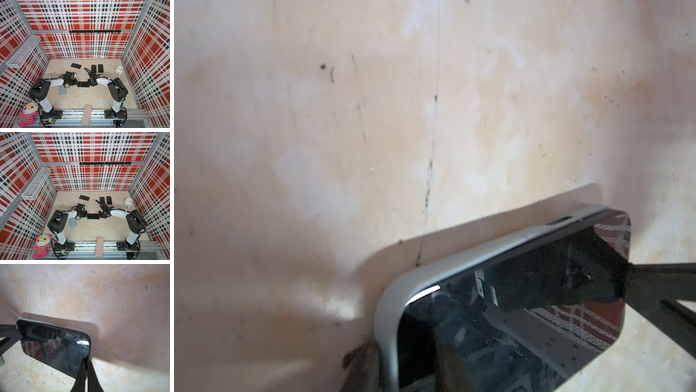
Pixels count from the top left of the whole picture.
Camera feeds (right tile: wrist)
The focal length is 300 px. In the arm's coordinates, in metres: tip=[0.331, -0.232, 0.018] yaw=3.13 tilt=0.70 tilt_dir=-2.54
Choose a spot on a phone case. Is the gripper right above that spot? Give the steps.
Phone case: at (387, 320)
Where the gripper would land: (406, 366)
Error right in the image ≈ -0.006 m
Error up in the image ≈ 0.015 m
Image right, in the arm's axes = (cos(yaw), sin(yaw)) = (cos(3.13), sin(3.13)) = (-1.000, 0.012)
Image up, in the arm's axes = (-sin(yaw), cos(yaw)) = (-0.012, -1.000)
Move = error right × image right + error up × image up = -0.006 × (-1.000, 0.012) + 0.015 × (-0.012, -1.000) = (0.006, -0.015) m
New position = tip + move = (0.331, -0.232) + (0.006, -0.015) = (0.337, -0.247) m
Length of the move = √(0.006² + (-0.015)²) = 0.016 m
Lined up (within 0.02 m)? 0.016 < 0.02, so yes
